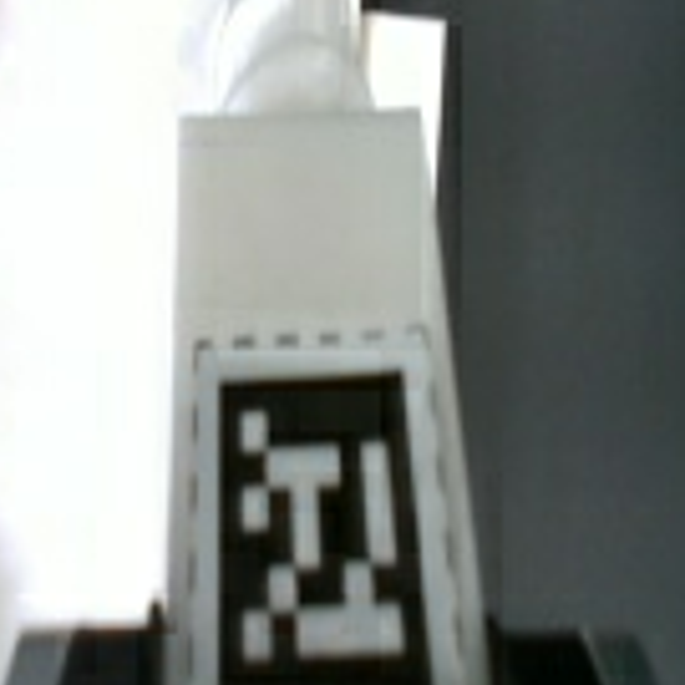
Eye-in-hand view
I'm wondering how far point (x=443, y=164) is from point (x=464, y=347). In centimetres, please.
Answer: 3.5
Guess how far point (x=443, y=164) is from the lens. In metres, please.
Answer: 0.261
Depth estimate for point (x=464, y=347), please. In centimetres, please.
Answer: 27.0
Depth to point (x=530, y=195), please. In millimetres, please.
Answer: 267
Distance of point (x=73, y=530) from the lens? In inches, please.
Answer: 10.0
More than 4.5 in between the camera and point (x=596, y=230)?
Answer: yes
